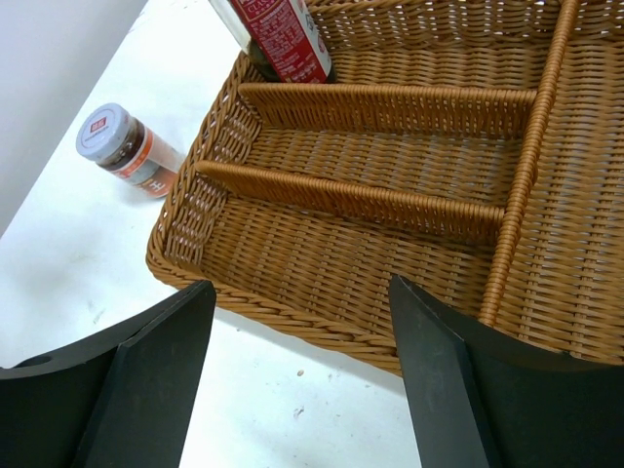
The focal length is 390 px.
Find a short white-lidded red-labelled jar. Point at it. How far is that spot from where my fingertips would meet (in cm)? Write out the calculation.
Where the fingertips would meet: pixel (300, 287), depth ≈ 14.9 cm
Short white-lidded red-labelled jar: pixel (113, 138), depth ≈ 35.9 cm
Forward = object depth - fingertip depth = 35.9 - 14.9 = 21.0 cm
Right of the fingertips ≈ -18.4 cm
Down from the fingertips ≈ -11.2 cm
Total distance = √(forward² + right² + down²) = √(21.0² + (-18.4)² + (-11.2)²) = 30.1 cm
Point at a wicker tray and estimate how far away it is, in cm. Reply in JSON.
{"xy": [400, 168], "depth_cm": 31.7}
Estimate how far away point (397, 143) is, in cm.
32.5
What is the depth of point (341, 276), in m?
0.302
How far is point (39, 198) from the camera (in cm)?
55.1
